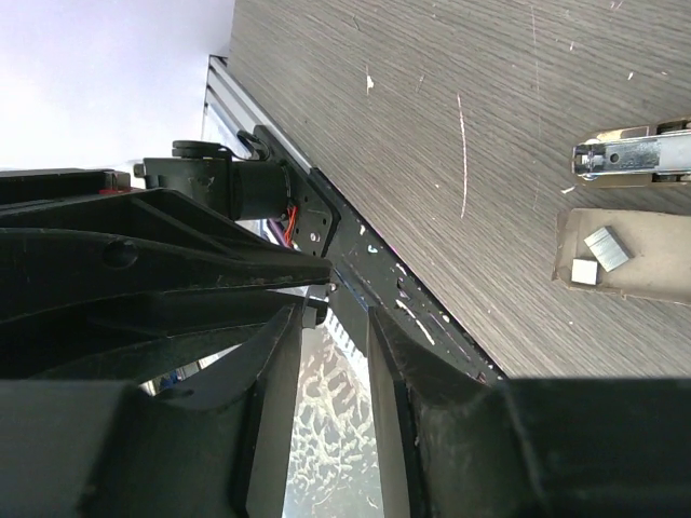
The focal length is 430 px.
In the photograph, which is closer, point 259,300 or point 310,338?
point 259,300

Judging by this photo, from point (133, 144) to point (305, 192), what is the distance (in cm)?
38.8

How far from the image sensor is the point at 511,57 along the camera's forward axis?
0.240 meters

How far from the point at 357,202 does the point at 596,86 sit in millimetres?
206

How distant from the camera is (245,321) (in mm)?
153

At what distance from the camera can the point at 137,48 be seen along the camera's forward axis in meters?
0.576

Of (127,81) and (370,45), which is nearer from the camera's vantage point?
(370,45)

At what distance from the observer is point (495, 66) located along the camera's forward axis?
249 mm

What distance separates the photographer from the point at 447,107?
0.926 ft

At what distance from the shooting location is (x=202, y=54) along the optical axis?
628mm

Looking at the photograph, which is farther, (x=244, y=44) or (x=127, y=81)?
(x=127, y=81)

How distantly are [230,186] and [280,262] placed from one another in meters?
0.274

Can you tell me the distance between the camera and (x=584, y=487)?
0.097 feet

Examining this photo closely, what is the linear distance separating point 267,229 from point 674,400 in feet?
1.694

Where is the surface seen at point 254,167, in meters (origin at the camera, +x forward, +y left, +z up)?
(0.431, 0.087, 0.098)

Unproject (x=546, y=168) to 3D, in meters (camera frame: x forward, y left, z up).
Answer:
(0.231, -0.113, 0.052)

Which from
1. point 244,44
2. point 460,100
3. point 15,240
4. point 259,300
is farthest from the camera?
point 244,44

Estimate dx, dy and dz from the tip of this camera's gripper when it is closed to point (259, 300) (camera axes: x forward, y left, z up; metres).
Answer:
(0.017, 0.029, 0.003)

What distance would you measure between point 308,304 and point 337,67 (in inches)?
11.17

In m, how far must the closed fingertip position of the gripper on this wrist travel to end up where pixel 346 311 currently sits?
0.259

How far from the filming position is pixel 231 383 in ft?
0.262

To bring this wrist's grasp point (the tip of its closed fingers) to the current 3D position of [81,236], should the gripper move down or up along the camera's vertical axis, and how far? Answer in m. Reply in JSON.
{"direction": "up", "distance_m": 0.025}

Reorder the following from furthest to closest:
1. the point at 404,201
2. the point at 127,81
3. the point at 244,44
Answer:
the point at 127,81 > the point at 244,44 > the point at 404,201

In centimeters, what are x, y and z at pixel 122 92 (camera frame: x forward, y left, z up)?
(60.5, 31.2, 24.7)

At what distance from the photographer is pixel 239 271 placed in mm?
143

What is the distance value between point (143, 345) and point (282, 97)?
0.400 meters

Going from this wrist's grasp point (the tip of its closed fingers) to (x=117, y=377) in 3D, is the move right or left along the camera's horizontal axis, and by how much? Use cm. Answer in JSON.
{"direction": "left", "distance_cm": 6.6}
